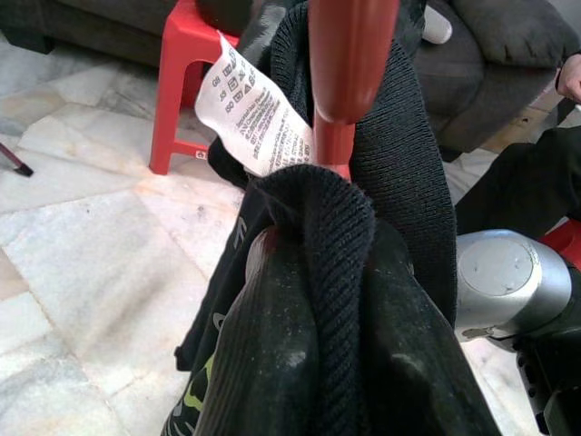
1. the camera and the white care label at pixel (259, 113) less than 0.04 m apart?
no
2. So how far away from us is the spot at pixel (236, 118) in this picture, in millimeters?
It's roughly 97 mm from the lens.
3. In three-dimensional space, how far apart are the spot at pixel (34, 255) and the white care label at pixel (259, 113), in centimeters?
approx 91.9 cm
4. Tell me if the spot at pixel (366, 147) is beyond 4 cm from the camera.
yes
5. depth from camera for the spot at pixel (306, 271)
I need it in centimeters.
Roughly 6.4 cm.
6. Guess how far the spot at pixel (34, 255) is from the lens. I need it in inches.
31.9 in.
